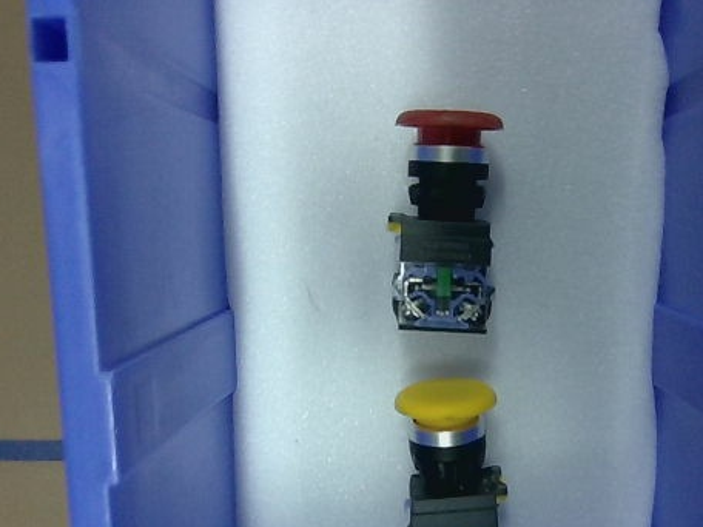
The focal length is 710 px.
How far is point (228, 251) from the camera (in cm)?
28.0
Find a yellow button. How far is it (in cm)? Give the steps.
Position in the image: (444, 404)
Opposite edges: (395, 404), (494, 404)
Size in pixels = 494 - 395 = 99 px
Actual size ≈ 3.6 cm
Depth = focal length * actual size / size in pixels = 710 * 3.6 / 99 = 25.8 cm
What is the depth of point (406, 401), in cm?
26.5
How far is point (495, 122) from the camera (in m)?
0.245
